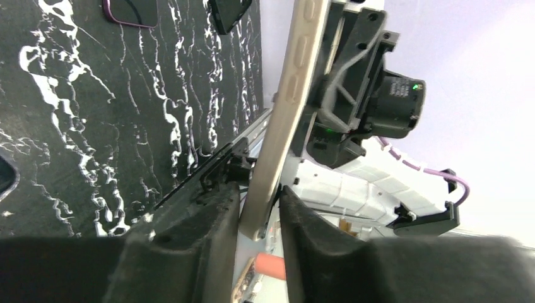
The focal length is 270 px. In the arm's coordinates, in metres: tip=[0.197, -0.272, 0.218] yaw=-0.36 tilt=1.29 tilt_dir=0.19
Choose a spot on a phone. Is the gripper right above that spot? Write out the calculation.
Phone: pixel (119, 14)
Where the gripper would land: (11, 147)
Offset right in the image ≈ 0.123 m
Offset up in the image ≈ 0.107 m
Image right, in the arm's axes = (cos(yaw), sin(yaw)) = (cos(-0.36), sin(-0.36)) = (0.936, -0.352)
Image up, in the arm's axes = (-sin(yaw), cos(yaw)) = (0.352, 0.936)
Move = offset right × image right + offset up × image up = 0.123 × (0.936, -0.352) + 0.107 × (0.352, 0.936) = (0.153, 0.057) m
New position = tip + move = (0.197, -0.272) + (0.153, 0.057) = (0.350, -0.215) m
Length of the move = √(0.153² + 0.057²) = 0.163 m
Lined up (within 0.02 m)? 0.163 ≥ 0.02, so no
